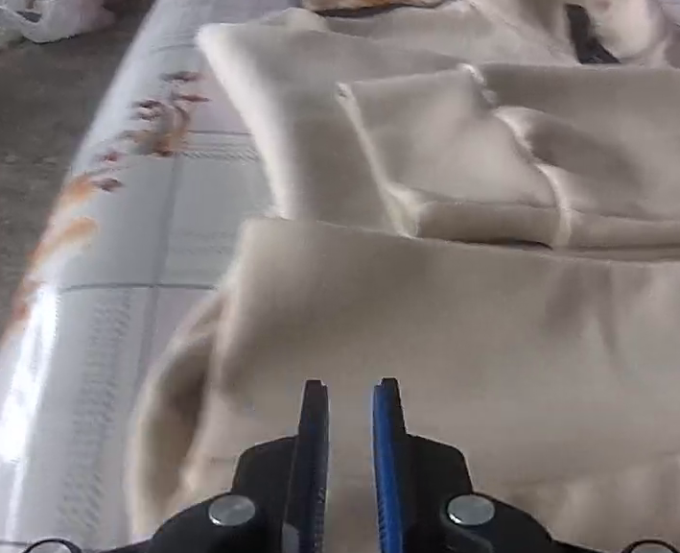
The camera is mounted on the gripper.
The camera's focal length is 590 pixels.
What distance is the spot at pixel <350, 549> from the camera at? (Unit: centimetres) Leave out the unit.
14
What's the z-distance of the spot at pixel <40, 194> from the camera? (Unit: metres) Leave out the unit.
0.96
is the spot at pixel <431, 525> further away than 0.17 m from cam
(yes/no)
no
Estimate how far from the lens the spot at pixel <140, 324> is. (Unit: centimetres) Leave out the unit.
20
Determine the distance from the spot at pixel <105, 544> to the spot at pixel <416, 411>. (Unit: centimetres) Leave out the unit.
10
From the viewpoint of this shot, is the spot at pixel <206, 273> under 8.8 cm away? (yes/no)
no
